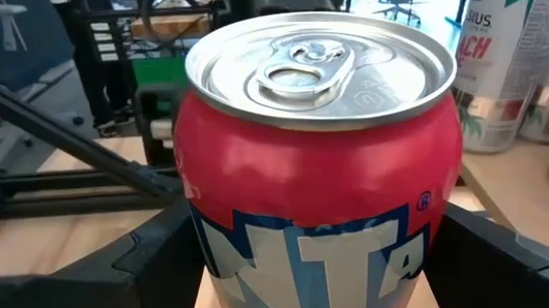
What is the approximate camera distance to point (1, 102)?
0.358m

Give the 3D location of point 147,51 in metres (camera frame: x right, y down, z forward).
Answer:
(-0.534, -0.435, 1.430)

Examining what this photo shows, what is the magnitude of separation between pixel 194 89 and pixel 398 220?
4.7 cm

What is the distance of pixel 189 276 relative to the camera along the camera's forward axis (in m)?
0.085

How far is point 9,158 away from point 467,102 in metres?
2.455

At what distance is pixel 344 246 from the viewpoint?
6.3cm

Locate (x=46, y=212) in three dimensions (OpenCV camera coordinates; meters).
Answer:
(-0.295, 0.076, 0.444)

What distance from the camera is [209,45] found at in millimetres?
76

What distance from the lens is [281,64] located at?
0.229ft

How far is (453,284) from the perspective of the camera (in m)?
0.081

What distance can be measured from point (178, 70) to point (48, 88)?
7.223 feet

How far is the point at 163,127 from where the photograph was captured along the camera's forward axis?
208 millimetres

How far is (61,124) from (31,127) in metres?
0.028

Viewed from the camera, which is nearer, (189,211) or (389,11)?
(189,211)

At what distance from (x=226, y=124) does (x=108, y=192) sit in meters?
0.445

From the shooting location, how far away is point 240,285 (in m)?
0.076

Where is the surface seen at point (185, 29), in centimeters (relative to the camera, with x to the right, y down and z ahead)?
(-34.6, -48.9, 132.2)

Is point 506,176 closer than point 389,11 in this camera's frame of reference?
Yes

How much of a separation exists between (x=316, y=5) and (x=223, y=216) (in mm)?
157

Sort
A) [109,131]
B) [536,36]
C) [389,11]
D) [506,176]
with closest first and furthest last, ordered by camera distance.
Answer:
1. [536,36]
2. [506,176]
3. [109,131]
4. [389,11]

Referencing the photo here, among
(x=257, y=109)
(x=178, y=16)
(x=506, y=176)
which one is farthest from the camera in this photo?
(x=178, y=16)

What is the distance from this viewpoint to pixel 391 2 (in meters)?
3.704

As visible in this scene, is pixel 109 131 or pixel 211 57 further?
pixel 109 131
